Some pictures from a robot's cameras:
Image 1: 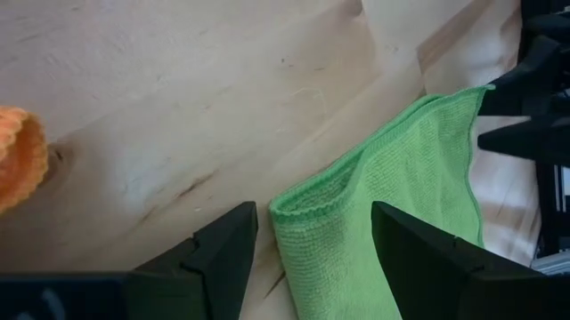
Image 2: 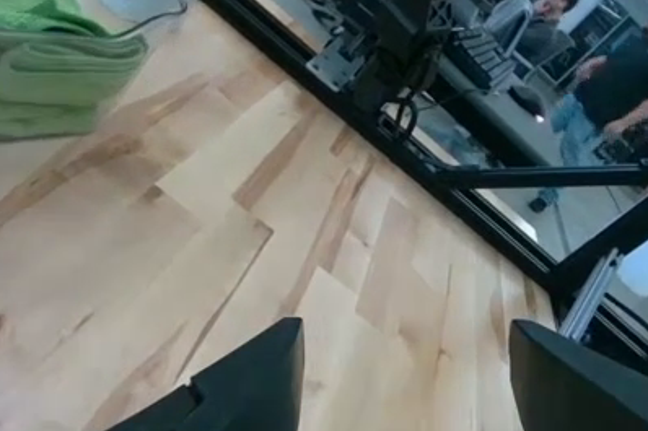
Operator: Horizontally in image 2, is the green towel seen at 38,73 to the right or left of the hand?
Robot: left
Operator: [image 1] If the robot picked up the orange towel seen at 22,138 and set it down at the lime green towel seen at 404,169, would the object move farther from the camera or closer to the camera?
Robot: farther
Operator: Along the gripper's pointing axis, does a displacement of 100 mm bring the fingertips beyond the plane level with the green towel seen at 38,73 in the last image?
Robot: No
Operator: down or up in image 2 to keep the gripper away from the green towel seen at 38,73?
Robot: down
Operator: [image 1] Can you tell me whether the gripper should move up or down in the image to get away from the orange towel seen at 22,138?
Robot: down
